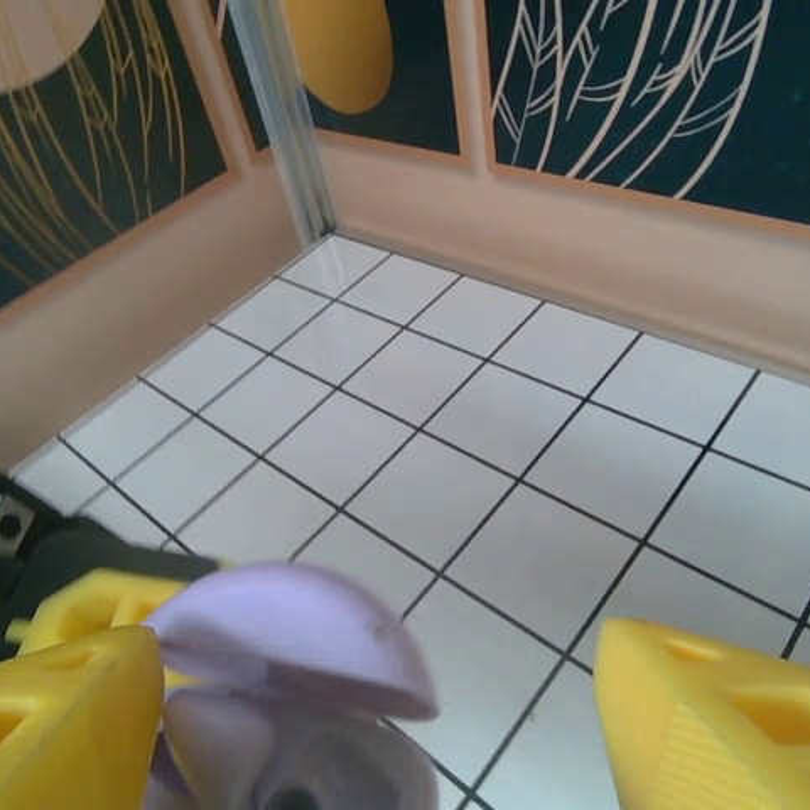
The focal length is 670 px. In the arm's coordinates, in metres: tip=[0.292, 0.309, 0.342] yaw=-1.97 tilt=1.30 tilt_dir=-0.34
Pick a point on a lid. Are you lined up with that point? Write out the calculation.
Lid: pixel (292, 631)
Going straight down, the gripper lands at: (377, 657)
Offset right in the picture ≈ -0.011 m
Offset up in the picture ≈ 0.003 m
Picture right, in the arm's axes = (cos(yaw), sin(yaw)) = (cos(-1.97), sin(-1.97)) = (-0.389, -0.921)
Picture up, in the arm's axes = (-sin(yaw), cos(yaw)) = (0.921, -0.389)
Move = offset right × picture right + offset up × picture up = -0.011 × (-0.389, -0.921) + 0.003 × (0.921, -0.389) = (0.007, 0.009) m
Target = tip + move = (0.292, 0.309) + (0.007, 0.009) = (0.299, 0.318) m
Length of the move = √(0.007² + 0.009²) = 0.011 m
Lined up (within 0.02 m)? 0.011 < 0.02, so yes
